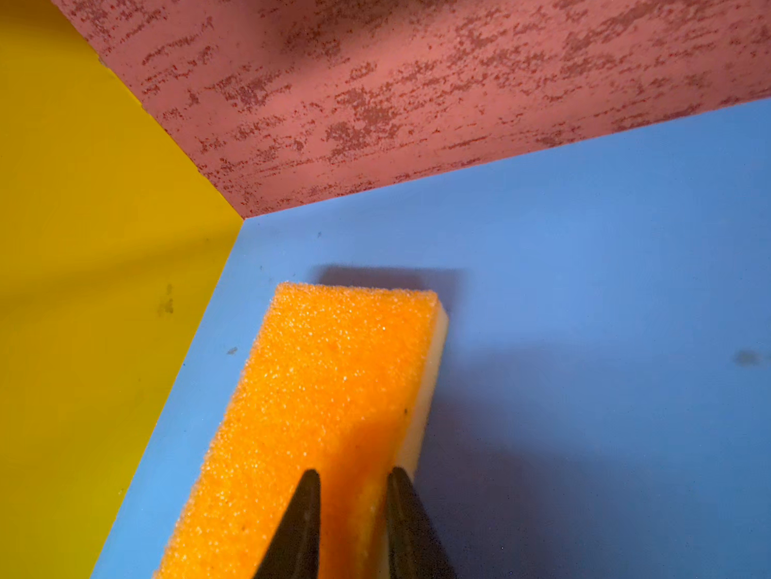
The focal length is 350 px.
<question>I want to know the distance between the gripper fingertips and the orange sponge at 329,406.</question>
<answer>My estimate: 23 mm.</answer>
